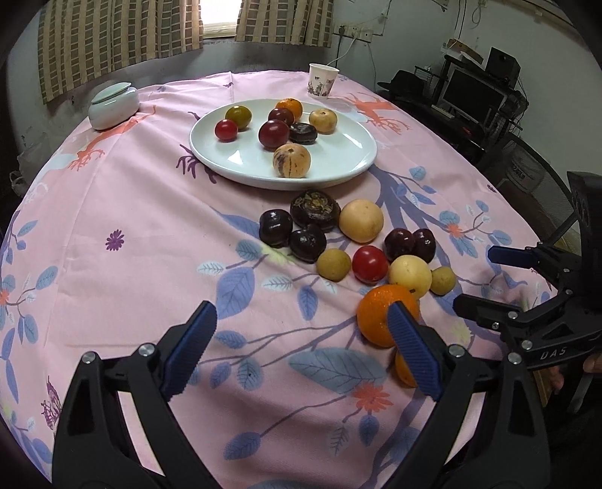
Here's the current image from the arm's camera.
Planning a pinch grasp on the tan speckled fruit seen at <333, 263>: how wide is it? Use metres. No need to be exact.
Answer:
about 0.03 metres
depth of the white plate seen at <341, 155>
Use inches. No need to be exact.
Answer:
about 12 inches
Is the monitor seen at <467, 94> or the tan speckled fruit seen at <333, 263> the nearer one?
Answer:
the tan speckled fruit
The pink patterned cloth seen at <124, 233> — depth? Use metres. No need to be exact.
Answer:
about 0.19 metres
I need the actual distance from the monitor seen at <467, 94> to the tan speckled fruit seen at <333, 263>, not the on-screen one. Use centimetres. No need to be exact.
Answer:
about 161 centimetres
